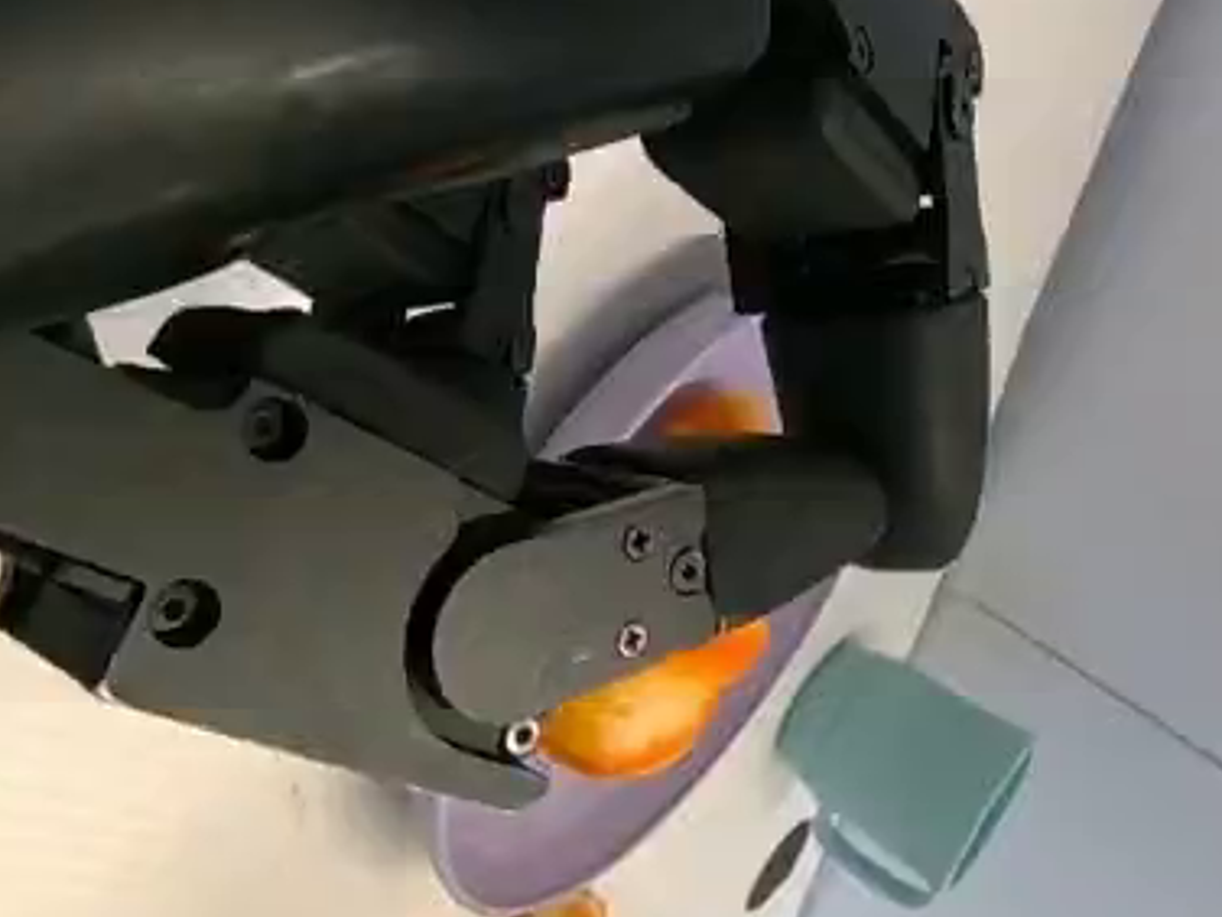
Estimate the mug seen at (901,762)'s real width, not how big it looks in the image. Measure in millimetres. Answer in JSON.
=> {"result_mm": 95}
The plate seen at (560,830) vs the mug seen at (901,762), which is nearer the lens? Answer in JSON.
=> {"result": "plate"}
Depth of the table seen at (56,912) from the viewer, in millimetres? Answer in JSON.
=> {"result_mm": 240}
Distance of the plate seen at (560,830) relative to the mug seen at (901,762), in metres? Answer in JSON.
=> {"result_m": 0.183}
